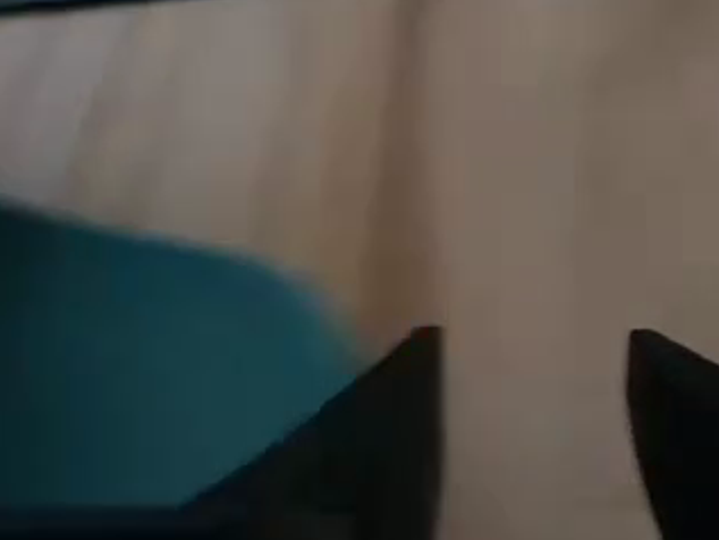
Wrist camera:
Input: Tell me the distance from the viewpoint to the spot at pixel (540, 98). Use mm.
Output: It's about 189 mm away.
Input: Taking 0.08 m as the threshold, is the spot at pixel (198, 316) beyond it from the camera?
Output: Yes
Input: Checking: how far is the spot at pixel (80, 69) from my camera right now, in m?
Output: About 0.236 m.
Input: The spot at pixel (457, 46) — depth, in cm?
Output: Around 20.5 cm.
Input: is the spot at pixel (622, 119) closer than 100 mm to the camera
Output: No
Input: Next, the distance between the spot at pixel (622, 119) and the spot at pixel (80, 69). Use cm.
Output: I get 16.3 cm.
